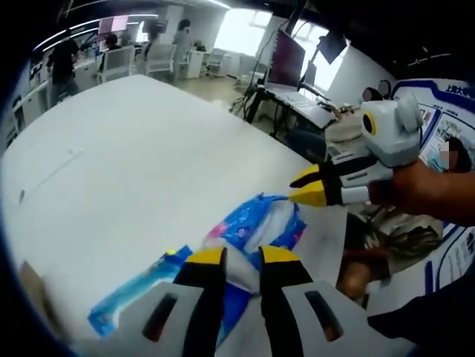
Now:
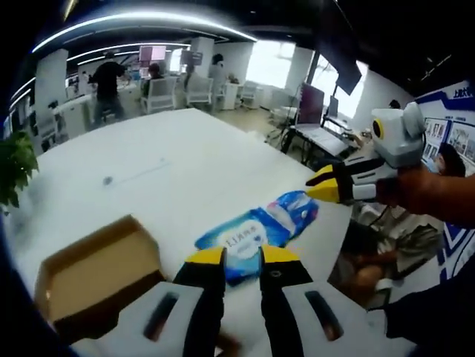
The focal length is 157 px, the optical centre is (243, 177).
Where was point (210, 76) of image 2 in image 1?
[174, 43]
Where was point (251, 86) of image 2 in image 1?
[218, 54]
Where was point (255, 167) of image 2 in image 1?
[196, 147]
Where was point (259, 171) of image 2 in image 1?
[201, 153]
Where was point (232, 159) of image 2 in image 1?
[161, 136]
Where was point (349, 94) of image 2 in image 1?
[329, 62]
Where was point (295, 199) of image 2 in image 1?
[260, 221]
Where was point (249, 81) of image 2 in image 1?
[217, 48]
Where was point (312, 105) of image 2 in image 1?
[288, 63]
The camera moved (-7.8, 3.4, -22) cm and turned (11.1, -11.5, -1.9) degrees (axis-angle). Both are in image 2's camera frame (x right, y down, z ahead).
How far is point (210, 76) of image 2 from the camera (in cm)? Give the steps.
Match in image 1: (174, 43)
Lens distortion: too large to triangulate
Depth ≈ 274.5 cm
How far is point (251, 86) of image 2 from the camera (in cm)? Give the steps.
Match in image 1: (218, 54)
Lens distortion: too large to triangulate
Depth ≈ 408.3 cm
